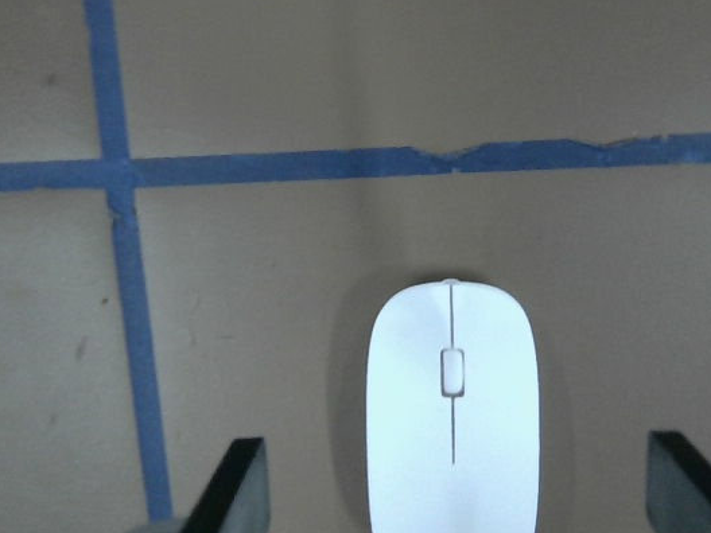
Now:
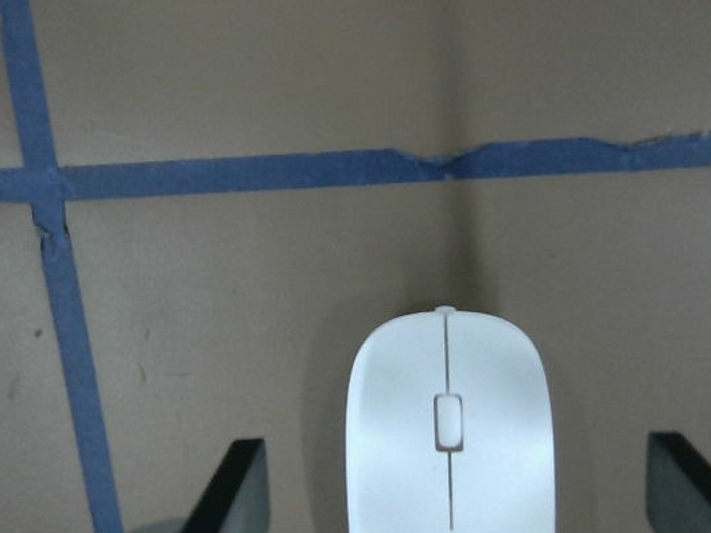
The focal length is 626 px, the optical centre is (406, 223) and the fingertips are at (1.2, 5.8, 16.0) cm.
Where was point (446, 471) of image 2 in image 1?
[450, 413]
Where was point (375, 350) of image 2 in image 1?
[391, 314]
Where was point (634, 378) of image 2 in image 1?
[607, 343]
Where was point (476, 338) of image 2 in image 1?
[476, 303]
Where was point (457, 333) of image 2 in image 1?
[460, 298]
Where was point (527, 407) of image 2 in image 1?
[517, 361]
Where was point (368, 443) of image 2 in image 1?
[383, 391]
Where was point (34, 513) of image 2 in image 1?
[91, 460]
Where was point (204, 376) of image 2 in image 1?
[245, 338]
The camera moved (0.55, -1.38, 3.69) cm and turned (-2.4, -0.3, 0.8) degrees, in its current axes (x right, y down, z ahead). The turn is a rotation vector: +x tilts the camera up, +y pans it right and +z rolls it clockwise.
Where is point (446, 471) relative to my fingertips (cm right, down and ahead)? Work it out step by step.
Match in image 1: (450, 413)
Lens distortion: small
Corrected for the turn = (450, 413) rotated by (2.4, 0.3, -0.8) degrees = (455, 384)
Disparity in y = 384 - 471 = -87 px
Pixels from centre = 384 - 223 = 161 px
Depth = (focal length · move down - pixels from centre · move ahead) / disparity = (626 · (-1.38) - 161 · 3.69) / (-87) = (-863.88 - 594.09) / (-87) = -1457.97 / (-87) = 16.8 cm
Right of the camera = (x - centre x) · depth / focal length = (446 - 406) · 16.8 / 626 = 1.1 cm
Down from the camera = (y - centre y) · depth / focal length = (471 - 223) · 16.8 / 626 = 6.7 cm
From the fingertips = (right, down, depth) - fingertips = (1.1, 6.7, 16.8) - (1.2, 5.8, 16.0) = (-0.1, 0.9, 0.8) cm
Would the fingertips close on that exact spot? maybe
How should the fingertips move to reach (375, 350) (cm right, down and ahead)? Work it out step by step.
Match in image 1: (391, 314)
Lens distortion: small
Corrected for the turn = (391, 314) rotated by (2.4, 0.3, -0.8) degrees = (395, 288)
Disparity in y = 288 - 350 = -62 px
Pixels from centre = 288 - 223 = 65 px
Depth = (focal length · move down - pixels from centre · move ahead) / disparity = (626 · (-1.38) - 65 · 3.69) / (-62) = (-863.88 - 239.85) / (-62) = -1103.73 / (-62) = 17.8 cm
Right of the camera = (x - centre x) · depth / focal length = (375 - 406) · 17.8 / 626 = -0.9 cm
Down from the camera = (y - centre y) · depth / focal length = (350 - 223) · 17.8 / 626 = 3.6 cm
From the fingertips = (right, down, depth) - fingertips = (-0.9, 3.6, 17.8) - (1.2, 5.8, 16.0) = (-2.1, -2.2, 1.8) cm
Would the fingertips close on that exact spot? no
